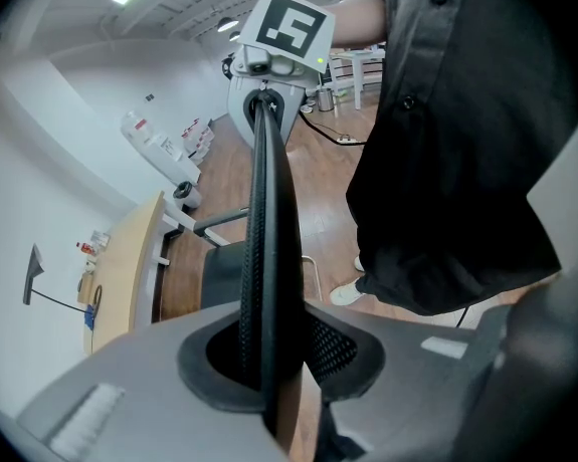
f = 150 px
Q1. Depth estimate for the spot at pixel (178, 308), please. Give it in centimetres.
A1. It's 117.4 centimetres away.

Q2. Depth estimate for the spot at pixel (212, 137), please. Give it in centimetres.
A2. It's 262.6 centimetres away.

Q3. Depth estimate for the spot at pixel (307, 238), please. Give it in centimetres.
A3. It's 111.6 centimetres away.

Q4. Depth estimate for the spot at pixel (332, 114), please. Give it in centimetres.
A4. It's 176.3 centimetres away.

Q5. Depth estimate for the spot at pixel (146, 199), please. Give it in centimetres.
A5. It's 113.6 centimetres away.

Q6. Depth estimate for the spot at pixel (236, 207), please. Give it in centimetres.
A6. It's 147.2 centimetres away.

